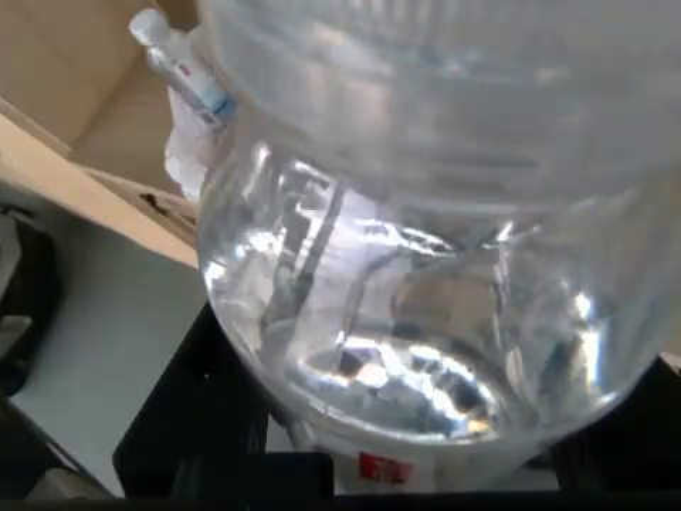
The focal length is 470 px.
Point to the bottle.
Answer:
[444,270]

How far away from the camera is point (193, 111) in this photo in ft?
1.924

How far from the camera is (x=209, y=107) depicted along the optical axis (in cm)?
58.8

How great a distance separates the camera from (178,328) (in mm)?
1396

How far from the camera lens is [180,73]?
55.1cm
